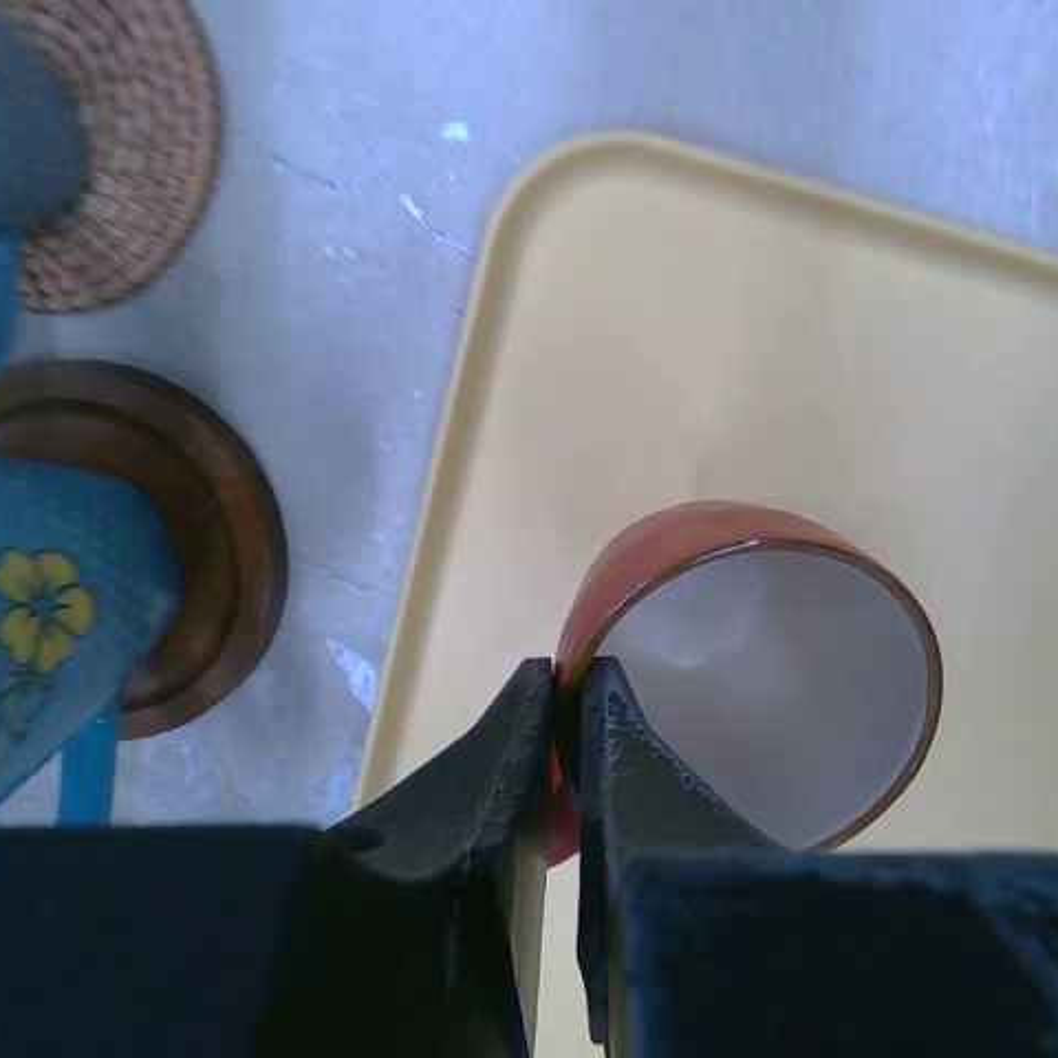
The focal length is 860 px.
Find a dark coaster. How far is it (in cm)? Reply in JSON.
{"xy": [115, 419], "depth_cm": 22.9}
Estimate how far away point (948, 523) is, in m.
0.232
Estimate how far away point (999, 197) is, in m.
0.216
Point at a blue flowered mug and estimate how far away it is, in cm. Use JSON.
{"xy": [42, 589], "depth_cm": 16.7}
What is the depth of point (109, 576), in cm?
19.2
